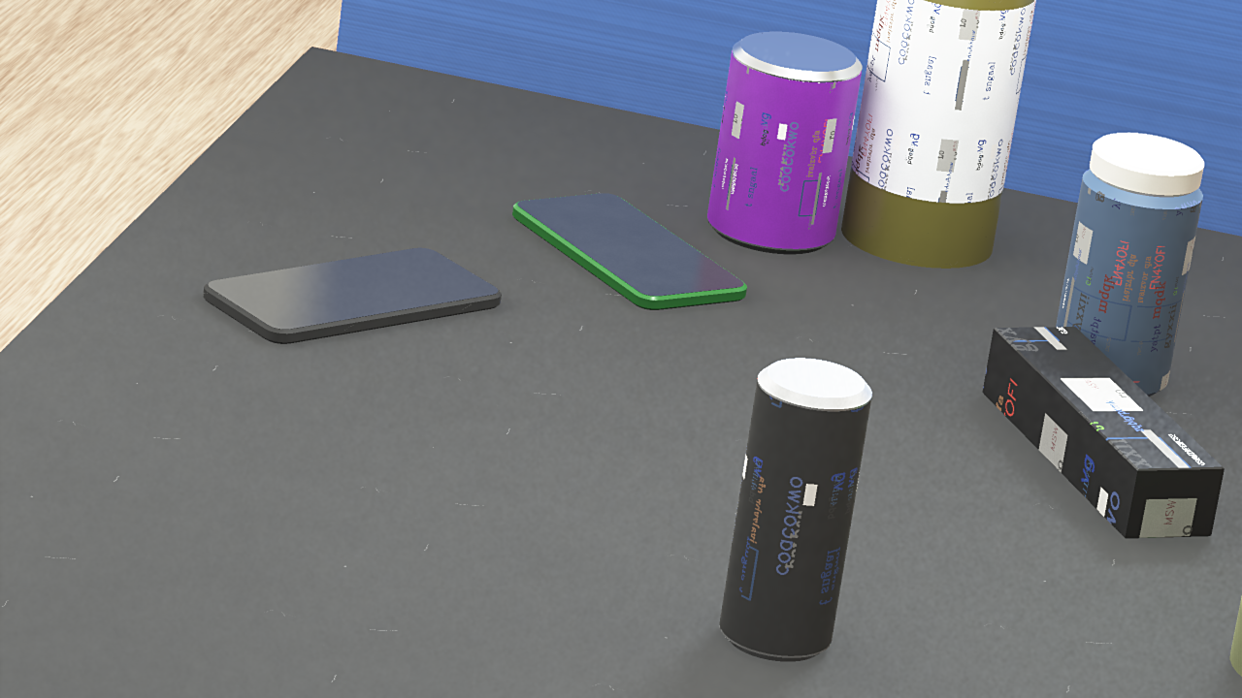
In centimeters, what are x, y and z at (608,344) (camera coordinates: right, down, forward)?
(-0.6, -0.2, 258.5)

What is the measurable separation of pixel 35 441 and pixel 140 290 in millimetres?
215

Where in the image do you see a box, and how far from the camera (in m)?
(1103,432), 2.459 m

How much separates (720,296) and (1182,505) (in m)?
0.334

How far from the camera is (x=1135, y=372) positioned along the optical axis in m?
2.595

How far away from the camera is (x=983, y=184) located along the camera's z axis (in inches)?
108.19

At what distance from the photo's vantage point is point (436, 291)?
8.532 feet

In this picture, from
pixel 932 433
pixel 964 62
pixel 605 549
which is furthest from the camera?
pixel 964 62

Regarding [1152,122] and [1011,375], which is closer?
[1011,375]

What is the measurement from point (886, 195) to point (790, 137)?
7.2 centimetres

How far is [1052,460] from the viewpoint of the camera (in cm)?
251.2

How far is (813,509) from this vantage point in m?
2.218

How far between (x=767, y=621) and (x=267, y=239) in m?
0.528

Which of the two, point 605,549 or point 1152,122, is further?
point 1152,122

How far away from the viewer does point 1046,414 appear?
8.259 feet

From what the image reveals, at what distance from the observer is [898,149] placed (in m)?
2.736

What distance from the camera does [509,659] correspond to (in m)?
2.215

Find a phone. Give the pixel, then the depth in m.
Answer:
[351, 295], 2.579 m

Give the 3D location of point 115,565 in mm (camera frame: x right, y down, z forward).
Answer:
(-234, 101, 2252)
